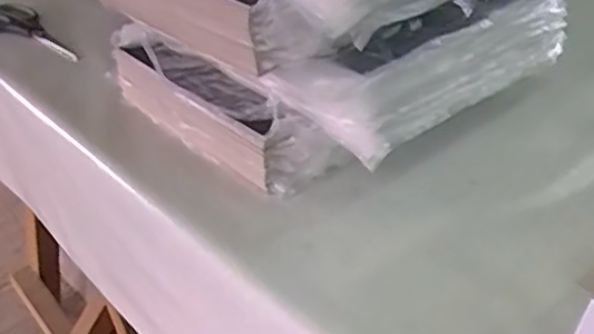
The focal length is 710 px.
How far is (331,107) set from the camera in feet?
1.829

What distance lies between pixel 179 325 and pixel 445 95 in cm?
32.4

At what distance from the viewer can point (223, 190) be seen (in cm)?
63.5

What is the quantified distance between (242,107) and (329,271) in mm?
170

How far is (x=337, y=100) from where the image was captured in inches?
21.76

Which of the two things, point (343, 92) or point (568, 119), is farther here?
point (568, 119)

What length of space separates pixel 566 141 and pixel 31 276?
3.315 ft

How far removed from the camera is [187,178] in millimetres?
657

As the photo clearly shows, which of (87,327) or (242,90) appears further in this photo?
(87,327)

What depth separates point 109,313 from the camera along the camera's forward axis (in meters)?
1.190

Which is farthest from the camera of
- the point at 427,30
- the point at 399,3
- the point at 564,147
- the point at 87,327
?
the point at 87,327

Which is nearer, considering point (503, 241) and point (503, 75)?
point (503, 241)

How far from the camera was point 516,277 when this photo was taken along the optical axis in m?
0.538

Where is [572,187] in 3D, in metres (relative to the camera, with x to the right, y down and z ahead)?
(0.236, 0.018, 0.610)

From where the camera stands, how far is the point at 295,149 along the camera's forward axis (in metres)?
0.604

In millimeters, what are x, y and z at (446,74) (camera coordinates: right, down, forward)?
(127, -79, 603)

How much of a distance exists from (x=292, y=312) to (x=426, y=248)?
122 millimetres

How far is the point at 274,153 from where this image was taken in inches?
23.92

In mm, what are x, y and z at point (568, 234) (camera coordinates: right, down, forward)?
(217, 54, 567)

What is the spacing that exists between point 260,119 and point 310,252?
0.123 metres

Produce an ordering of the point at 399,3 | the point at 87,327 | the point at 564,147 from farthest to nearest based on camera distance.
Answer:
the point at 87,327, the point at 564,147, the point at 399,3

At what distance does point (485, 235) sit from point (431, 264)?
0.177 feet

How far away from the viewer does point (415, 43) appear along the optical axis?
0.587 meters
